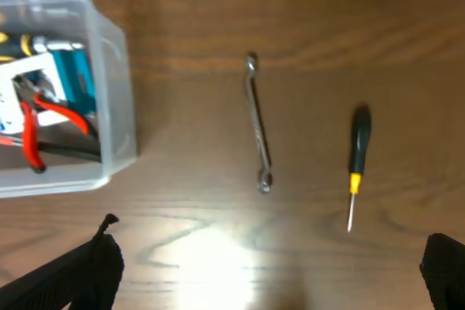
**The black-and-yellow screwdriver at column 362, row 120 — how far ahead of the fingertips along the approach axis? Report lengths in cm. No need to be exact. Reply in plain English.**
About 28cm along the axis.

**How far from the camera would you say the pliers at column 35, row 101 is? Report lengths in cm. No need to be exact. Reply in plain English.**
Close to 35cm.

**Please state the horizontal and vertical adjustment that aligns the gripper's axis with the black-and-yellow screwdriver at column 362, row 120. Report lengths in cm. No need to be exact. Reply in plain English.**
Move 11cm right and 6cm down.

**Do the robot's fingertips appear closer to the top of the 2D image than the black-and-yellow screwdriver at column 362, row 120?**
No.

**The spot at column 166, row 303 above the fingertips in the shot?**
No.

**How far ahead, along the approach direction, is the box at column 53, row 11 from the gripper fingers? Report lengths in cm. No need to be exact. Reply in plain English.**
Around 26cm forward.

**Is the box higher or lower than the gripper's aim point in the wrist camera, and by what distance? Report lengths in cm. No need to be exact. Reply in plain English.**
6cm up relative to the gripper axis.

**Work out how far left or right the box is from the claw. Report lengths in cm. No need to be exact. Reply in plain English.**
21cm left.

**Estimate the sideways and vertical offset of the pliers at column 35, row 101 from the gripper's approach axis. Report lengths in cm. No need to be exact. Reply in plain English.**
Move the gripper 26cm left and 3cm down.

